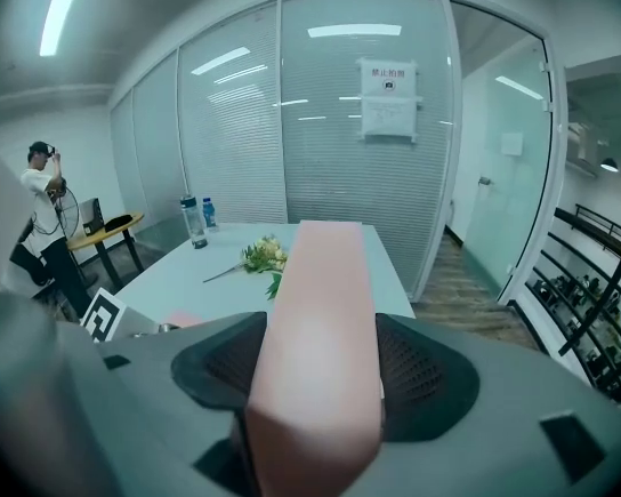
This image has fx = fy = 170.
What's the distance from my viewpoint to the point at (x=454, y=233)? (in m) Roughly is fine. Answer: about 2.14 m
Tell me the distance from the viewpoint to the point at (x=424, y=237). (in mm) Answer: about 1087 mm
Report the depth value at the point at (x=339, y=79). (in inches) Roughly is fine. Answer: about 29 in
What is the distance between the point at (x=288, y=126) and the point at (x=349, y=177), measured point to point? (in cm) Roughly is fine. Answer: about 54 cm
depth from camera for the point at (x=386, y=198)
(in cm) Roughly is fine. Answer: about 103 cm
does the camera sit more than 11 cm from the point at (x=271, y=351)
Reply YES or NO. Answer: NO
